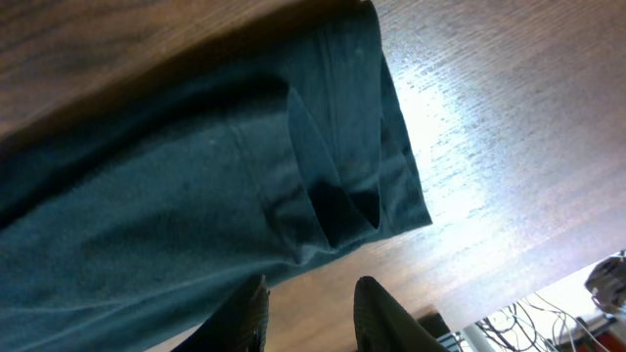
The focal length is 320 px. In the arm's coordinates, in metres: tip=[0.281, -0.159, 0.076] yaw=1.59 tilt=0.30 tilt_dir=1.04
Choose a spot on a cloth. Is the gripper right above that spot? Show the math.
Cloth: at (245, 175)
Going straight down, the gripper lands at: (272, 165)
Gap right in the image ≈ -0.014 m
Gap up in the image ≈ -0.004 m
Image right, in the arm's axes = (cos(yaw), sin(yaw)) = (cos(1.59), sin(1.59)) = (-0.019, 1.000)
Image up, in the arm's axes = (-sin(yaw), cos(yaw)) = (-1.000, -0.019)
Move = gap right × image right + gap up × image up = -0.014 × (-0.019, 1.000) + (-0.004) × (-1.000, -0.019) = (0.004, -0.014) m
New position = tip + move = (0.281, -0.159) + (0.004, -0.014) = (0.285, -0.173) m
Distance to move = √(0.004² + (-0.014)²) = 0.015 m
Lined up (within 0.02 m)? 0.015 < 0.02, so yes
